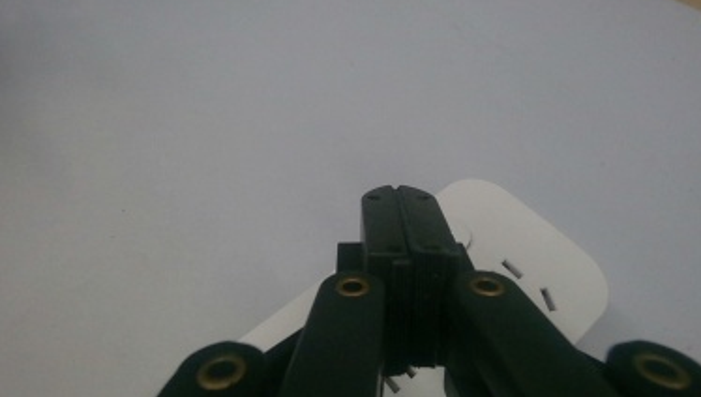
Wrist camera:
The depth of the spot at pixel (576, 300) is 12.9 centimetres.
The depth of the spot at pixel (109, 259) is 18.0 centimetres.
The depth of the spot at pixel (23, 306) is 16.8 centimetres.
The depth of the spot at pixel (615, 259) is 17.2 centimetres.
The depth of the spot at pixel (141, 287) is 17.1 centimetres.
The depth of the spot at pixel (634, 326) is 15.6 centimetres.
